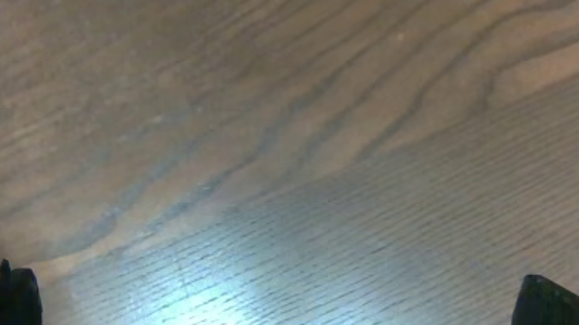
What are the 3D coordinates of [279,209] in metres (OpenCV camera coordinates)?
(-0.006, 0.026, 0.272)

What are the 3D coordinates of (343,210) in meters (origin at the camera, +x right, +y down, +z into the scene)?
(0.030, 0.027, 0.274)

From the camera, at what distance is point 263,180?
0.269 m

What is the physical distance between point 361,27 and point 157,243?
16.5cm

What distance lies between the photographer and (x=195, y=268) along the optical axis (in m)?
0.278

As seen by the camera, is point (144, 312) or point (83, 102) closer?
point (83, 102)

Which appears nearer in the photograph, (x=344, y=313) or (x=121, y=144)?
(x=121, y=144)

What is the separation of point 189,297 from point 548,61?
24.1cm

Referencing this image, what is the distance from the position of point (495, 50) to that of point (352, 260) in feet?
0.462

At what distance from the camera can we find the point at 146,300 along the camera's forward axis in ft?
0.920

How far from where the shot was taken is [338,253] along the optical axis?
0.279 metres

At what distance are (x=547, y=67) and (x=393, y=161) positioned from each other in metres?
0.098

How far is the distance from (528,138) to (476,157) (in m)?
0.030

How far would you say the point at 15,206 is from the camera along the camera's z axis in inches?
10.51

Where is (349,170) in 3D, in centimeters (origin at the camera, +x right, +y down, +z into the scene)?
(3.3, 0.4, 26.9)

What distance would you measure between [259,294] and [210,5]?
0.165m

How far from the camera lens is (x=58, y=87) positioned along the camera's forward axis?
255mm

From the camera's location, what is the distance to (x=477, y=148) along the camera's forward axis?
269 mm

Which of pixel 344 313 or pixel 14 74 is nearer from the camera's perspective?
pixel 14 74

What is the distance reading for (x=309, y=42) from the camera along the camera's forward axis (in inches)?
10.03

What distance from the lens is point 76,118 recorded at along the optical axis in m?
0.258
